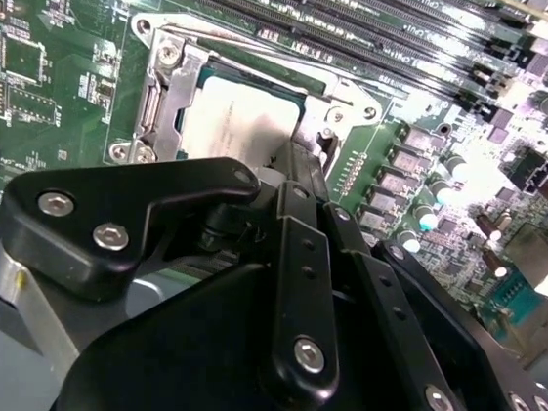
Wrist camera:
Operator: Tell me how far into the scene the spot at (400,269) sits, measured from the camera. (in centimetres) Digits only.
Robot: 11.7
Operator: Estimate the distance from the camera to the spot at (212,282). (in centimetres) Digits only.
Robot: 8.3
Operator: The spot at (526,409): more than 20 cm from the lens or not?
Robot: no
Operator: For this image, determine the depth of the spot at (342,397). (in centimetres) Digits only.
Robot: 7.0
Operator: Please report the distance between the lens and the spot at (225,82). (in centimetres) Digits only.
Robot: 14.6
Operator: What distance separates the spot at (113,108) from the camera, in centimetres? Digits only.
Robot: 16.2
